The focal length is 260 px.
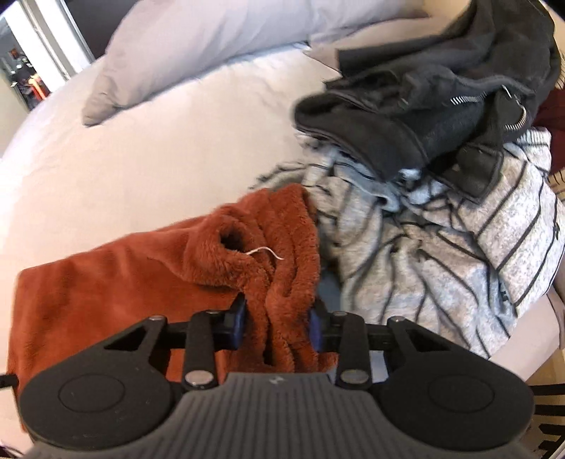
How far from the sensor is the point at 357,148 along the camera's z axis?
15.9cm

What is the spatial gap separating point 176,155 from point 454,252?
0.401 m

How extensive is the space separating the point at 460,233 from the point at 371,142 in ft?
0.319

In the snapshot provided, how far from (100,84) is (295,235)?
0.735 m

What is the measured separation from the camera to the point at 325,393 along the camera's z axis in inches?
1.99

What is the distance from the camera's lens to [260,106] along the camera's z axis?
16.42 inches

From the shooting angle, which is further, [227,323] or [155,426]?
[227,323]

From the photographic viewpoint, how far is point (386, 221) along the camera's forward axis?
21.2 cm

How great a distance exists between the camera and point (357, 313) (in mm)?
187

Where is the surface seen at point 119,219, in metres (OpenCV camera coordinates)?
(-0.244, -0.029, 0.351)

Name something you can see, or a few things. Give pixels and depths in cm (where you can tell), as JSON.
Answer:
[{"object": "dark zipped jacket", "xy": [441, 106], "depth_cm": 13.2}, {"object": "grey-white striped knit", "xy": [459, 247], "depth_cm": 16.3}, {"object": "loose pale thread", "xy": [263, 248]}]

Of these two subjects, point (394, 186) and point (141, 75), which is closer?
point (394, 186)

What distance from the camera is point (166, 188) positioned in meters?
0.360

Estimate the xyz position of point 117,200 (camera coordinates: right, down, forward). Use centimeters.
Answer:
(-26.4, -6.2, 37.1)

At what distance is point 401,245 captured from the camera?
7.48 inches

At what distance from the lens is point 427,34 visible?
1.126ft

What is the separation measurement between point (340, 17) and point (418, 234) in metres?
0.584
